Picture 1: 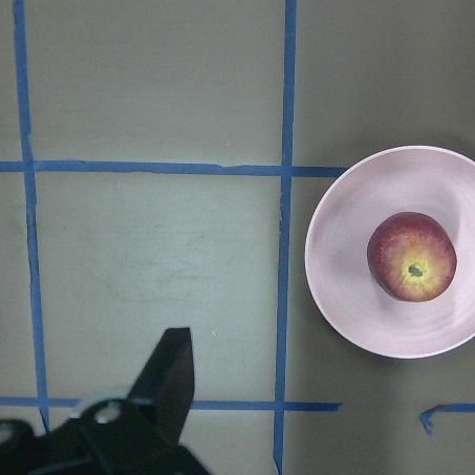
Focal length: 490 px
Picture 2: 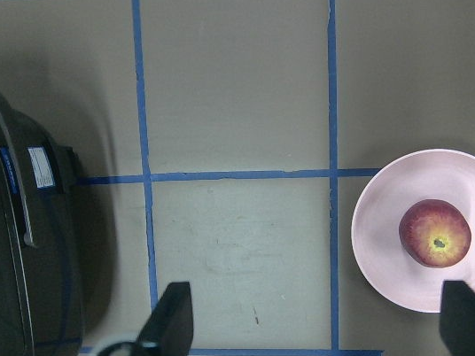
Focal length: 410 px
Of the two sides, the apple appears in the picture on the right.
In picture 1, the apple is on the right.
